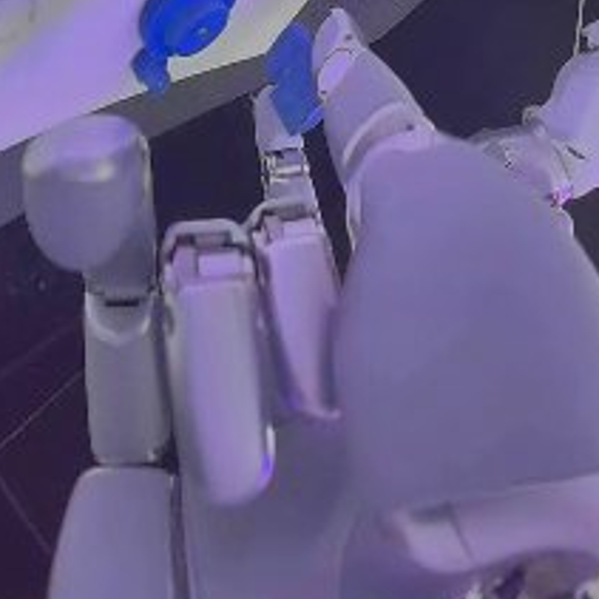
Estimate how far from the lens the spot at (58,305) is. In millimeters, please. The range from the camera to the spot at (58,305) is 723 millimeters.
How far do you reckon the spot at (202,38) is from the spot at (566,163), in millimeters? A straight line from the spot at (202,38) to the spot at (566,163) would be 255 millimeters long.
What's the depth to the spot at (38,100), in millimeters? Measured from the camera, the spot at (38,100) is 170 millimeters away.
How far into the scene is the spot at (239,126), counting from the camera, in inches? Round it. Looking through the camera, the spot at (239,126) is about 39 inches away.
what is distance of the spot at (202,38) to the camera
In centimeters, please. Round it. The spot at (202,38) is at a depth of 20 centimeters.
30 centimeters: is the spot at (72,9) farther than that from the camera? no
